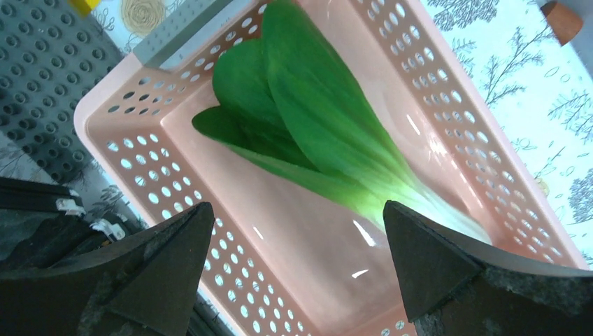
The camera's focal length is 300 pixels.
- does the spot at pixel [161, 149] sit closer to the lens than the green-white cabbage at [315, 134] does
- no
